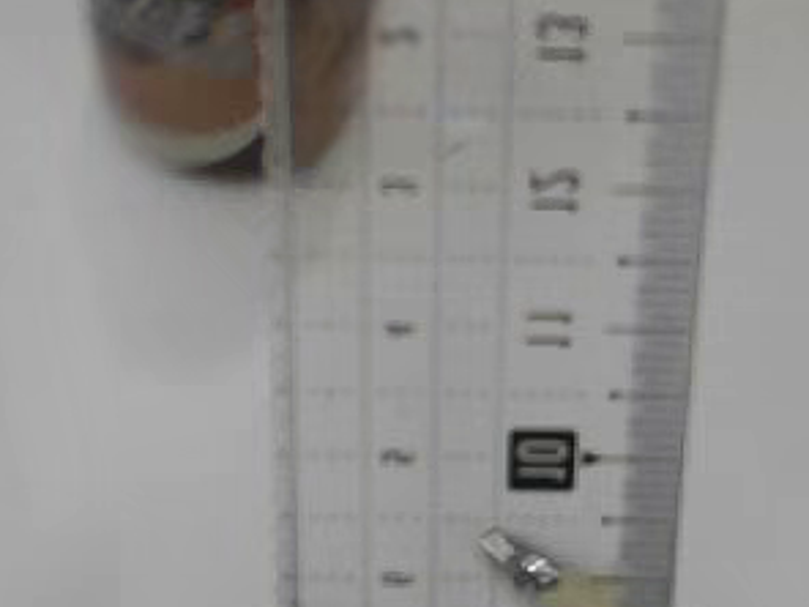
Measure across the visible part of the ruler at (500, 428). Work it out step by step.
Actual span ≈ 2.9 cm
Edge pixels: (284, 409), (681, 444)
Apparent span = sqrt((681 - 284)^2 + (444 - 409)^2) = 399 px
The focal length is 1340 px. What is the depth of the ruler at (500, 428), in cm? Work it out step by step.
Depth = focal length * actual span / apparent span = 1340 * 2.9 / 399 = 9.7 cm
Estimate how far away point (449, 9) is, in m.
0.088
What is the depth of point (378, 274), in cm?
9.4
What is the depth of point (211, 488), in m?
0.276
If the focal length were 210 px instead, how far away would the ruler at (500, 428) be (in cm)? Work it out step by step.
Depth = focal length * actual span / apparent span = 210 * 2.9 / 399 = 1.5 cm
